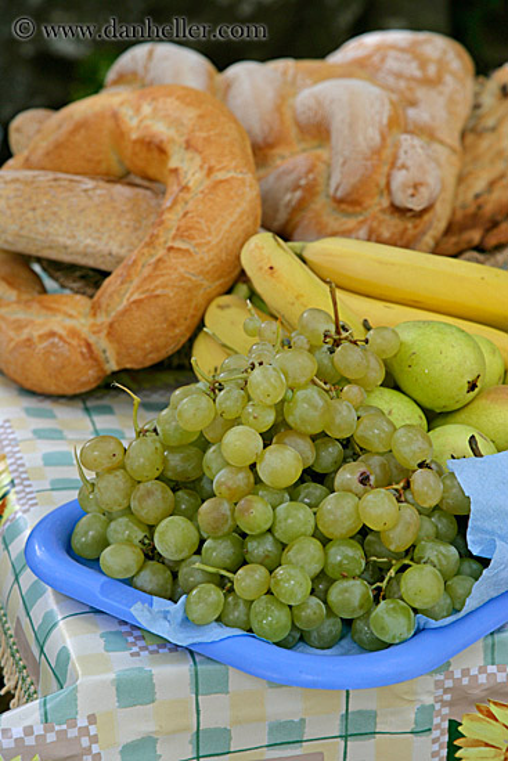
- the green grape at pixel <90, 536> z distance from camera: 59 centimeters
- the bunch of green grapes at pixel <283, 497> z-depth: 57 centimeters
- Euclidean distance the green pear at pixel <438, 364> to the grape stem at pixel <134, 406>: 20 centimeters
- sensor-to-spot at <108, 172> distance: 99 centimeters
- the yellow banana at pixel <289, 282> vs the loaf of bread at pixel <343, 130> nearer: The yellow banana
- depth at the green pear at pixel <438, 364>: 68 centimeters
